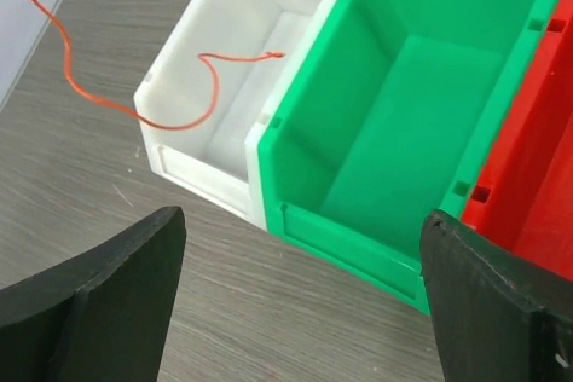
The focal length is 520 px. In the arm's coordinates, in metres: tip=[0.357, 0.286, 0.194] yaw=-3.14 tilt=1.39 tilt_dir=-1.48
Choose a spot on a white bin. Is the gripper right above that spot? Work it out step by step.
White bin: at (256, 11)
Going straight down, the gripper lands at: (445, 326)
Gap right in the image ≈ -0.110 m
Gap up in the image ≈ 0.246 m
Image right, in the arm's axes = (cos(yaw), sin(yaw)) = (cos(-3.14), sin(-3.14)) = (-1.000, -0.002)
Image up, in the arm's axes = (-sin(yaw), cos(yaw)) = (0.002, -1.000)
Move = gap right × image right + gap up × image up = -0.110 × (-1.000, -0.002) + 0.246 × (0.002, -1.000) = (0.110, -0.246) m
Goal = tip + move = (0.357, 0.286) + (0.110, -0.246) = (0.467, 0.040) m
Distance to move = √(0.110² + (-0.246)²) = 0.269 m
Lined up (within 0.02 m)? 0.269 ≥ 0.02, so no
